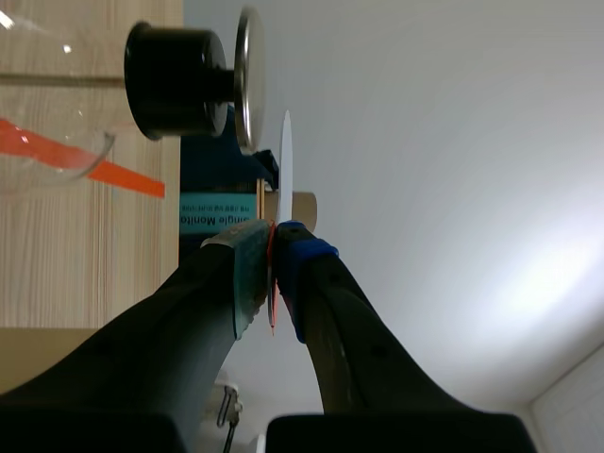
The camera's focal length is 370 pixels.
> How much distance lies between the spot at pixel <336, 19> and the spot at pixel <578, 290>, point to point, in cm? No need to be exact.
~143 cm
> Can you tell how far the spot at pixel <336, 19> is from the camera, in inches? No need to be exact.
~32 in
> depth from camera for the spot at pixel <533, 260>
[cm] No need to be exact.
~135 cm
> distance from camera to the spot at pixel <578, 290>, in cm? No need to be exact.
~148 cm
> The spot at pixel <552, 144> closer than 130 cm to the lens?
yes
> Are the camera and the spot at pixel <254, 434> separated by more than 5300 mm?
no
